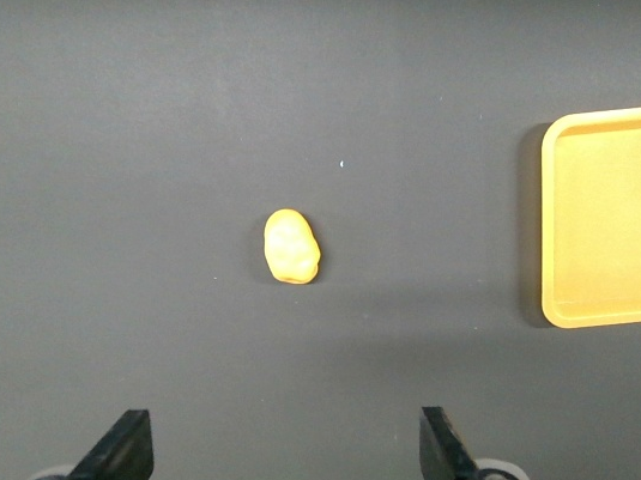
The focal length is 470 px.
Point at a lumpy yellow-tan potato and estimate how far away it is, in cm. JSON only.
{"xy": [292, 253], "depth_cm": 55.9}
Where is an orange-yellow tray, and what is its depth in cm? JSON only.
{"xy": [617, 168], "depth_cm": 57.3}
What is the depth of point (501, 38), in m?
0.549
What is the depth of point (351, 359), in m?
0.636
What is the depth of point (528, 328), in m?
0.623
